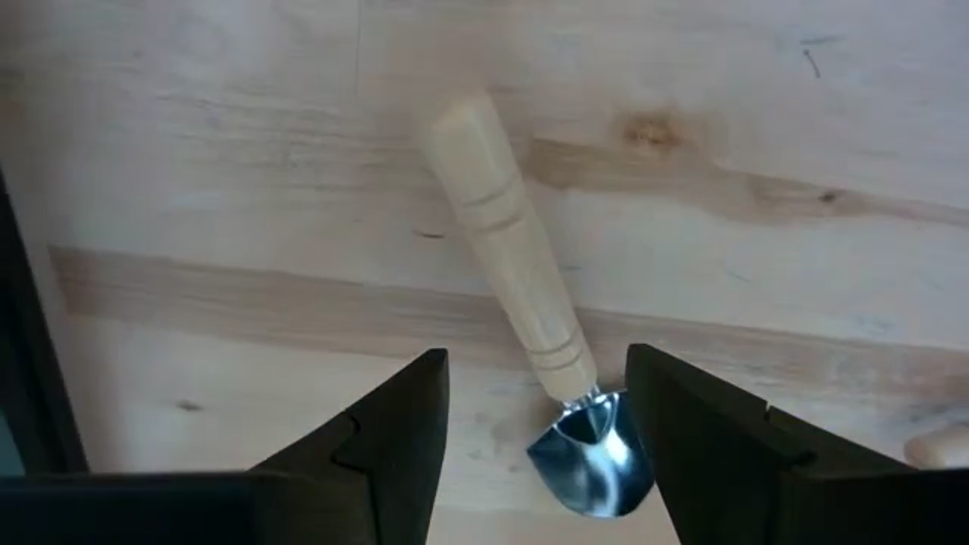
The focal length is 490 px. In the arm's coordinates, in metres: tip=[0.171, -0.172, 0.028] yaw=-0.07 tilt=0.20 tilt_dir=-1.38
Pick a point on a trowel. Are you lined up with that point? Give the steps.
Trowel: at (523, 324)
Going straight down, the gripper lands at: (521, 298)
Error right in the image ≈ 0.001 m
Error up in the image ≈ -0.010 m
Image right, in the arm's axes = (cos(yaw), sin(yaw)) = (cos(-0.07), sin(-0.07)) = (0.998, -0.070)
Image up, in the arm's axes = (-sin(yaw), cos(yaw)) = (0.070, 0.998)
Move = error right × image right + error up × image up = 0.001 × (0.998, -0.070) + (-0.010) × (0.070, 0.998) = (0.000, -0.010) m
New position = tip + move = (0.171, -0.172) + (0.000, -0.010) = (0.171, -0.182) m
Distance to move = √(0.000² + (-0.010)²) = 0.010 m
Lined up (within 0.02 m)? 0.010 < 0.02, so yes
